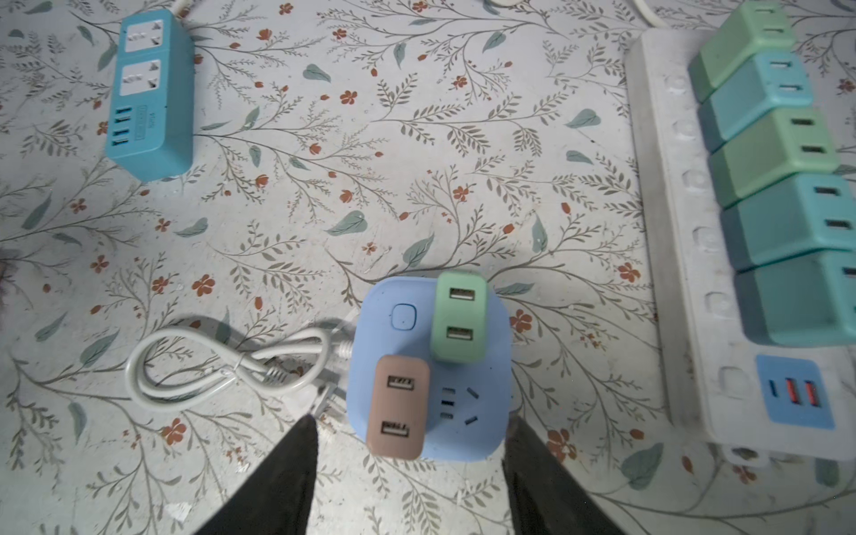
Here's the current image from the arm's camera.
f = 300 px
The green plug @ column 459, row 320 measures 2.6 cm across.
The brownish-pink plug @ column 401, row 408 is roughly 2.6 cm across.
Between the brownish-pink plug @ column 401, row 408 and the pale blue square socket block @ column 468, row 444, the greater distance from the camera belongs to the pale blue square socket block.
